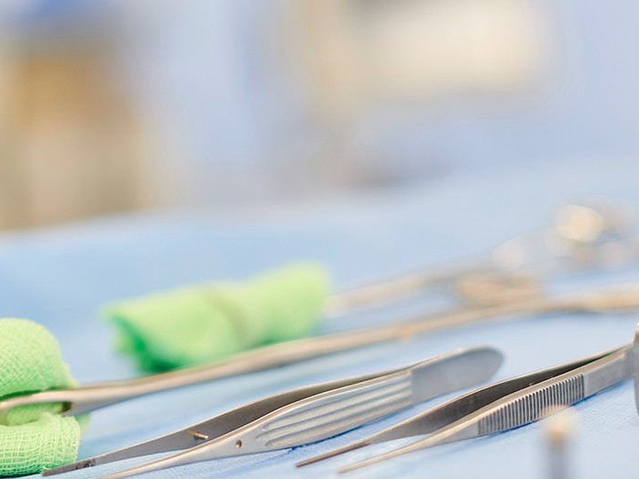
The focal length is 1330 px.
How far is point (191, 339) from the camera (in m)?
0.423
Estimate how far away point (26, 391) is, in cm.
34.5
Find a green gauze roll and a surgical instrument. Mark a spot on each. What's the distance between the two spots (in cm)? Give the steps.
Green gauze roll: pixel (219, 316), depth ≈ 43.6 cm
Surgical instrument: pixel (344, 341), depth ≈ 42.8 cm
Gap in the image plane ≈ 4.1 cm
Depth gap = 43.6 - 42.8 = 0.8 cm
Distance = √(gap in the image plane² + depth gap²) = √(4.1² + 0.8²) = 4.2 cm
